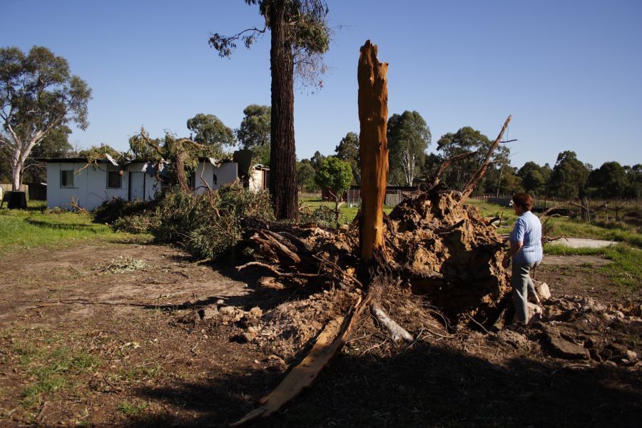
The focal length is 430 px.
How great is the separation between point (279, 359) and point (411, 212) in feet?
10.6

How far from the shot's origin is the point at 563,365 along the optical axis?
148 inches

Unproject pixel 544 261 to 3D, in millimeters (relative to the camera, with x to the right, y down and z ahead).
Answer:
(5345, 1134, 10219)

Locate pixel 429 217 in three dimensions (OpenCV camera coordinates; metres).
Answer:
(1.62, 0.06, 6.43)

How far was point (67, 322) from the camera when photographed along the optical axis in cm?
523

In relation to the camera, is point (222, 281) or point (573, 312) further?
point (222, 281)

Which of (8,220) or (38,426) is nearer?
(38,426)

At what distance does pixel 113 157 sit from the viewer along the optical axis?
2119 cm

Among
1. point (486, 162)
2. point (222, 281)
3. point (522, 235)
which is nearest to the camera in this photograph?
point (522, 235)

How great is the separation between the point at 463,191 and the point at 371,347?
147 inches

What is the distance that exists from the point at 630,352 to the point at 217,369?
12.4 feet

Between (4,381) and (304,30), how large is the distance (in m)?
12.2

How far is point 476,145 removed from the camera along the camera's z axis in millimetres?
54812

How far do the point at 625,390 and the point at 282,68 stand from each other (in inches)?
438

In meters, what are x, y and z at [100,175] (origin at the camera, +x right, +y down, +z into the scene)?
(-11.39, -2.01, 22.12)

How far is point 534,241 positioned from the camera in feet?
16.1

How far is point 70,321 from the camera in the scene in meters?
5.29

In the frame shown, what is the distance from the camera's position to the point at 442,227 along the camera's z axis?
6086mm

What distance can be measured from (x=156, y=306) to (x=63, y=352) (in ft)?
5.51

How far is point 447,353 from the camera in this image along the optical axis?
3.95 meters

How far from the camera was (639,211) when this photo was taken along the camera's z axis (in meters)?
25.2

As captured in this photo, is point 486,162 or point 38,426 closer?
point 38,426

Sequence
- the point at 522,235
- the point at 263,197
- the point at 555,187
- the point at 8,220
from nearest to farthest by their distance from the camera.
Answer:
the point at 522,235 → the point at 263,197 → the point at 8,220 → the point at 555,187
